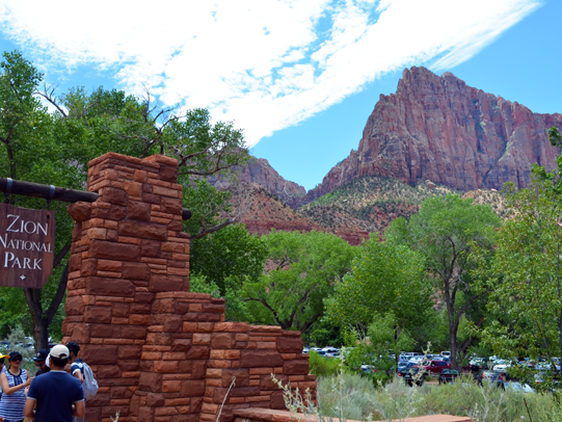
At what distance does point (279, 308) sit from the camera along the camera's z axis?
113ft

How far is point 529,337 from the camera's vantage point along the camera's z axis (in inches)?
448

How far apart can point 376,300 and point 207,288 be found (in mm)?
9863

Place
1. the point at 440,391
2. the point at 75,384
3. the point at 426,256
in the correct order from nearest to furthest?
1. the point at 75,384
2. the point at 440,391
3. the point at 426,256

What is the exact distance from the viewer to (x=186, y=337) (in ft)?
25.1

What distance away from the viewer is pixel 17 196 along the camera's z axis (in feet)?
48.6

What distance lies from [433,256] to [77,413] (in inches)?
1187

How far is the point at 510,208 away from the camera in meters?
13.7

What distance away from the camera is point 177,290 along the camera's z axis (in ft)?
27.4

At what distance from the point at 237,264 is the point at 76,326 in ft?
39.5

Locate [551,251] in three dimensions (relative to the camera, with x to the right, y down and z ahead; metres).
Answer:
(6.29, 0.93, 11.26)

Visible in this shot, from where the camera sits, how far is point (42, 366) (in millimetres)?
6367

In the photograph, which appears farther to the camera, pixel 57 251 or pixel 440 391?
pixel 57 251

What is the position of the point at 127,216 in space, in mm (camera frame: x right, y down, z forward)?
(-2560, 95, 7975)

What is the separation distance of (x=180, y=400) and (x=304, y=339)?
155 ft

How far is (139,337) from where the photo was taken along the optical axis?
7.73 metres

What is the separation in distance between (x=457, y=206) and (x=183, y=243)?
29341mm

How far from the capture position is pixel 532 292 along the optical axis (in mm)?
11160

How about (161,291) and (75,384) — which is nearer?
(75,384)

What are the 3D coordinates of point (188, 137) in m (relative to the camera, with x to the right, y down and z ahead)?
(-3.77, -2.98, 19.53)

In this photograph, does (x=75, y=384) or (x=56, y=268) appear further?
(x=56, y=268)

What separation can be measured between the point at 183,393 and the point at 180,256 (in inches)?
91.4

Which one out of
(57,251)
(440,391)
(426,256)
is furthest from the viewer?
(426,256)
